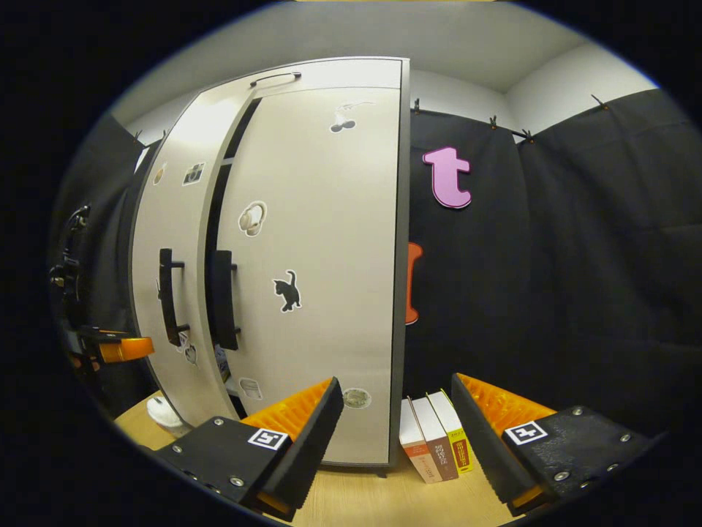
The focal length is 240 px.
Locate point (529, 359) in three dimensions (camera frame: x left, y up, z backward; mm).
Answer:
(-656, -419, -615)

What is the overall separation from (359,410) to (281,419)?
0.788 feet

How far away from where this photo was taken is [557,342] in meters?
0.524

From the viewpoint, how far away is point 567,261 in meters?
0.543

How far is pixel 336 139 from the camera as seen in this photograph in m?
0.287

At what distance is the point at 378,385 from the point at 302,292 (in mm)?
172

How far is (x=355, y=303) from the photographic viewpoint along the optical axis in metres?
0.279

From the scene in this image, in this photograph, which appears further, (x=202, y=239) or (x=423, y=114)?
(x=423, y=114)

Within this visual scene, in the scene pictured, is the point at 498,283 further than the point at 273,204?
Yes

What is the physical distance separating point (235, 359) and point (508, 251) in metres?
0.846

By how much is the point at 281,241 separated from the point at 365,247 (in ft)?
0.343

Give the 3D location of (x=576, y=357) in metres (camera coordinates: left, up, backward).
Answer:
(-0.725, -0.360, -0.431)

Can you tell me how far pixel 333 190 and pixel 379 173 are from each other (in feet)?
0.214

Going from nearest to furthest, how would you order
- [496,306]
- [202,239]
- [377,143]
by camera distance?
[202,239] < [377,143] < [496,306]

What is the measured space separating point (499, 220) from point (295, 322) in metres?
0.768

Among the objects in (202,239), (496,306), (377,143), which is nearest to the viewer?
(202,239)

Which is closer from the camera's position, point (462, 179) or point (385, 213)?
point (385, 213)

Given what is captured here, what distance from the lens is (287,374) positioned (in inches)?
10.80

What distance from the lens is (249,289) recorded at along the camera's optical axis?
0.273 metres

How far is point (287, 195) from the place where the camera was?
280mm

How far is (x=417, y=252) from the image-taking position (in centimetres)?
69.3

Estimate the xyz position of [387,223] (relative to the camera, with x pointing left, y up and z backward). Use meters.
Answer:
(-0.044, 0.056, -0.284)

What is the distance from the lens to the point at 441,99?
1.063m
